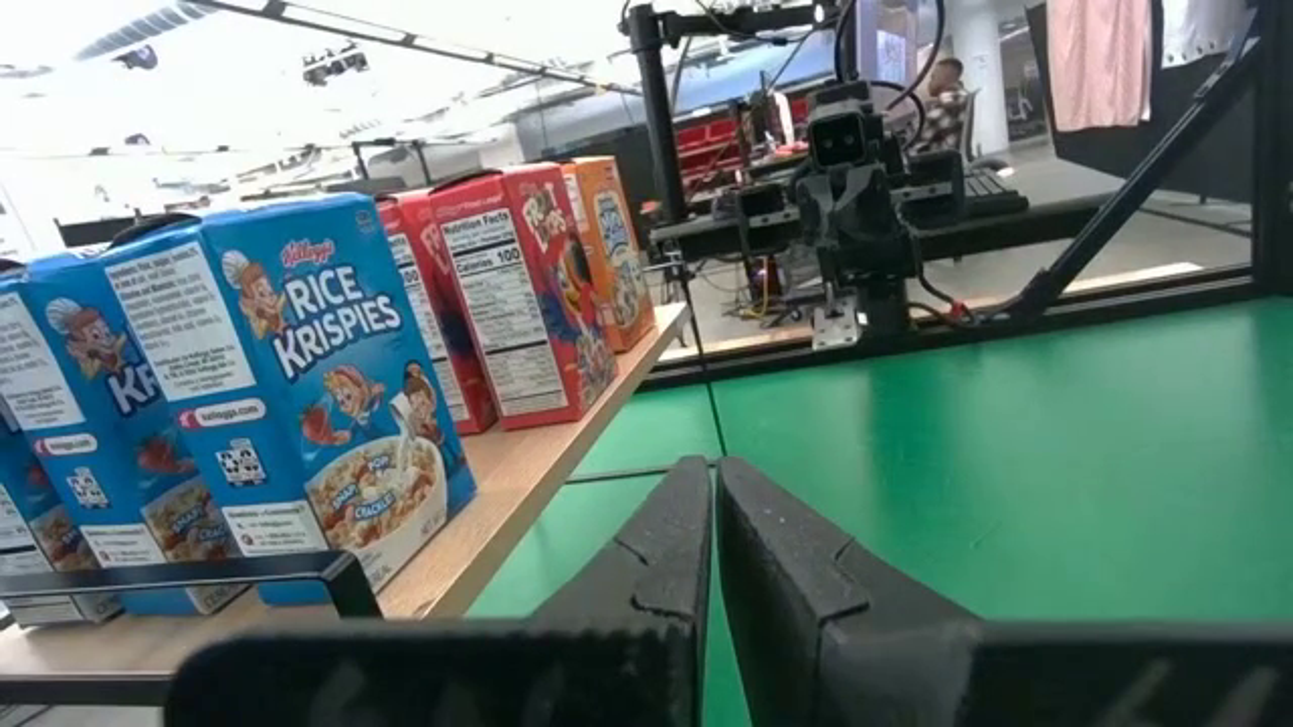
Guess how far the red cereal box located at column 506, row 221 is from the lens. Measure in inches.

The estimated depth of the red cereal box located at column 506, row 221 from the camera is 11.4 in.

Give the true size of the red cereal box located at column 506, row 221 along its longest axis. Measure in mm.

In the real world, the longest dimension of the red cereal box located at column 506, row 221 is about 117 mm.

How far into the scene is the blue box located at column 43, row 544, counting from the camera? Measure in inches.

The blue box located at column 43, row 544 sits 8.8 in from the camera.

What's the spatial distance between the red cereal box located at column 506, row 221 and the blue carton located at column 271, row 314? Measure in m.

Between the red cereal box located at column 506, row 221 and the blue carton located at column 271, row 314, the distance is 0.124 m.

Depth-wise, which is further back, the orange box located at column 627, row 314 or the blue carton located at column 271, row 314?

Between the orange box located at column 627, row 314 and the blue carton located at column 271, row 314, the greater distance from the camera belongs to the orange box.

